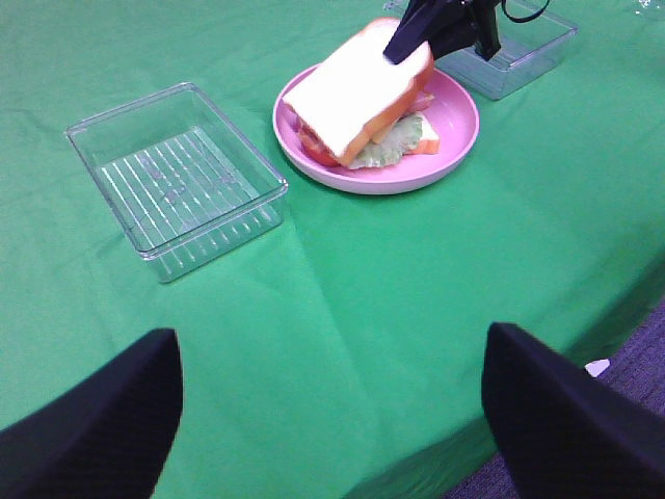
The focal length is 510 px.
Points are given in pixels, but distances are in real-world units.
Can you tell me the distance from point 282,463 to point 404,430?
0.085 metres

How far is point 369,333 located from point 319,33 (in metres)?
0.450

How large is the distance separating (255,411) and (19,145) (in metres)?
0.395

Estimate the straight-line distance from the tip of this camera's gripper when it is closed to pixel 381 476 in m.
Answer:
0.259

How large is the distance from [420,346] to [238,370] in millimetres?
137

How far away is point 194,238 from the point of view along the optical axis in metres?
0.410

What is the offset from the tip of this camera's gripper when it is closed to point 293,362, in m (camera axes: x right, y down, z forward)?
(-0.027, 0.069, 0.262)

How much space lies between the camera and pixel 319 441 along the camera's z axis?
0.346m

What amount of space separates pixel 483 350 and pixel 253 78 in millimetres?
416

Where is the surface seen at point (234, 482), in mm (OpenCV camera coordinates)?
(-61, 163, 330)

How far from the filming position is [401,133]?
0.514 metres

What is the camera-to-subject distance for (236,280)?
1.412 feet

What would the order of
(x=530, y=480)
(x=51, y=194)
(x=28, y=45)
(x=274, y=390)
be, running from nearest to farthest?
(x=530, y=480), (x=274, y=390), (x=51, y=194), (x=28, y=45)

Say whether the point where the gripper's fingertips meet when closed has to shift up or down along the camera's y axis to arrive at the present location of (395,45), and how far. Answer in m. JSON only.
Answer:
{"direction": "up", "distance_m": 0.196}

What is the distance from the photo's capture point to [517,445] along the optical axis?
0.339 ft

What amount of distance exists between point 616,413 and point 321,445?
0.294 meters

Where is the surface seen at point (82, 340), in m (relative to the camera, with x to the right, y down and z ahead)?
(-0.190, 0.087, 0.396)

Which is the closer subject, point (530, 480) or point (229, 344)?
point (530, 480)

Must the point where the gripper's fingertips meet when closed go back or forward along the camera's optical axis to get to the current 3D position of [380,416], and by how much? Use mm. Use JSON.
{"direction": "forward", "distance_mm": 236}

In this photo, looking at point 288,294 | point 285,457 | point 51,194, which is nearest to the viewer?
point 285,457

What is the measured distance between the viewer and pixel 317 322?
404 mm

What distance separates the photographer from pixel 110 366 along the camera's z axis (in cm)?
9.7

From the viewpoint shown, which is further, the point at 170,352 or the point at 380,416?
the point at 380,416

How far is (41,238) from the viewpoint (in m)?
0.462

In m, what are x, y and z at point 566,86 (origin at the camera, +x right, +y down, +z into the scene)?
(0.277, -0.164, 0.605)

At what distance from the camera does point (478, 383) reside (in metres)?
0.373
